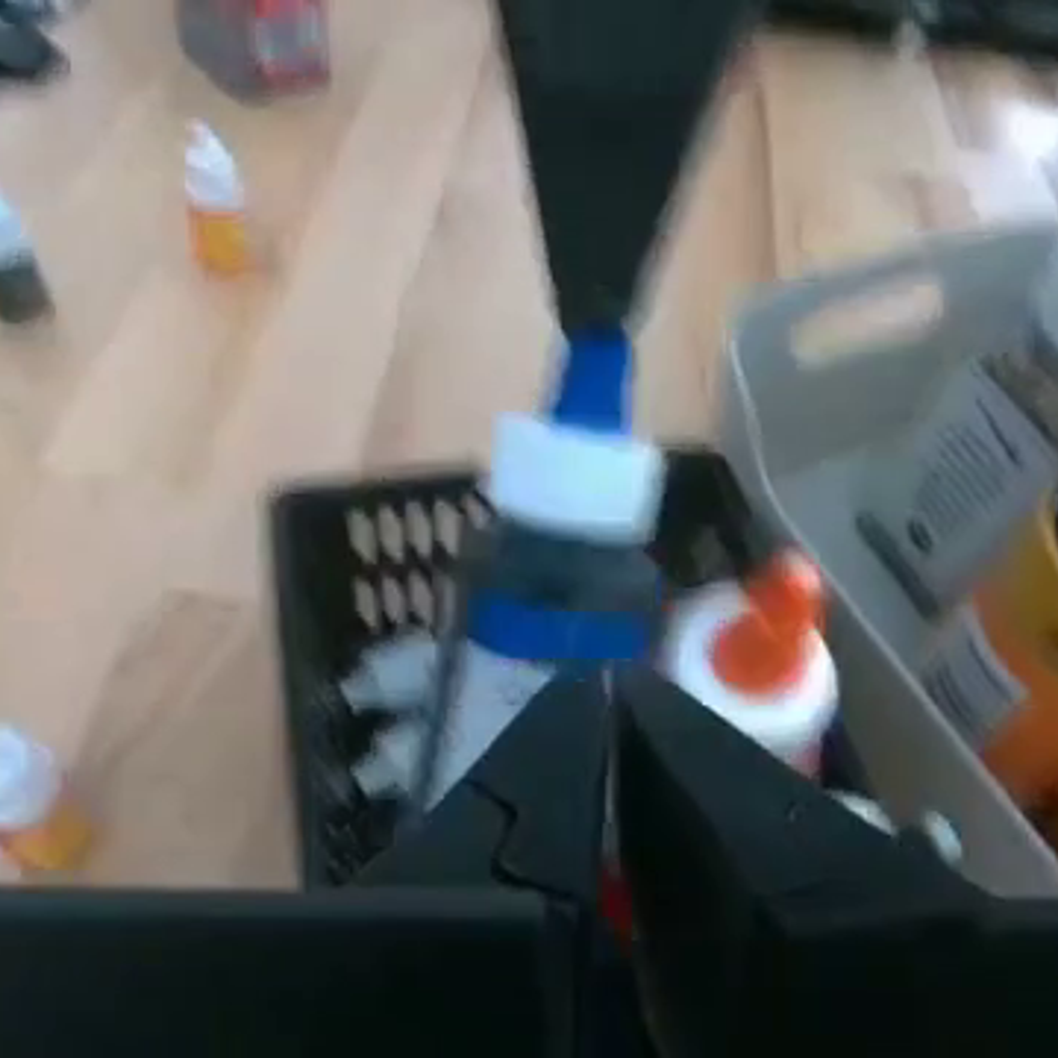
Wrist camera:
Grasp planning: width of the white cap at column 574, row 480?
Roughly 1.6 cm.

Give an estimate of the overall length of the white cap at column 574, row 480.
Roughly 2.7 cm.

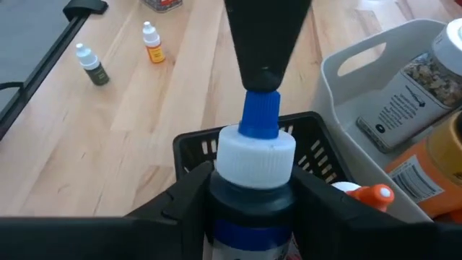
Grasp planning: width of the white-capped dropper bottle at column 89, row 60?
Roughly 1.8 cm.

